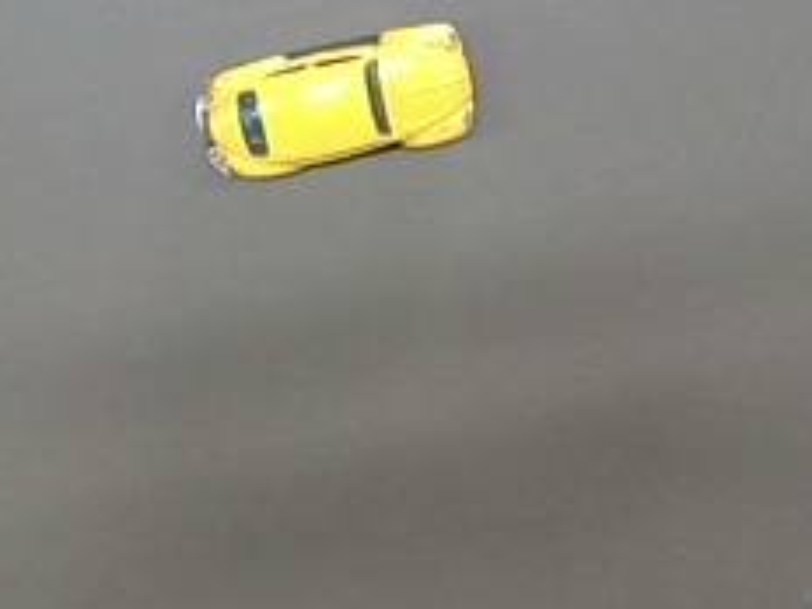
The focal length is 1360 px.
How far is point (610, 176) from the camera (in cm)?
55.9
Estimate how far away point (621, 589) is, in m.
0.595
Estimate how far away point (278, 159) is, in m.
0.540
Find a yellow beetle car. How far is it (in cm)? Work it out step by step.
Position in the image: (285, 113)
Endpoints: (201, 129), (469, 77)
Size in the image = sqrt((469 - 201)^2 + (129 - 77)^2) = 273 px
Physical size: about 10.9 cm
Depth = focal length * physical size / size in the image = 1360 * 10.9 / 273 = 54.3 cm
